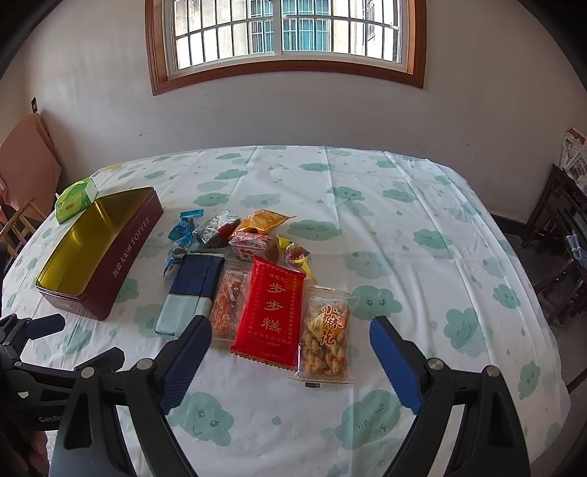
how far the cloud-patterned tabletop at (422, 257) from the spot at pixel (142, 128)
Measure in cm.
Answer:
164.9
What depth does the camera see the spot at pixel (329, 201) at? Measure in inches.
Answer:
14.1
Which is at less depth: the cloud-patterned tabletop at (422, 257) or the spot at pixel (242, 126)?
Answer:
cloud-patterned tabletop at (422, 257)
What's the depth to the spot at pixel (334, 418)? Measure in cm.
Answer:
14.7
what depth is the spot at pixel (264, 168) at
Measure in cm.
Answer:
45.2
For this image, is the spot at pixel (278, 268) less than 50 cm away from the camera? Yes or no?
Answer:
Yes
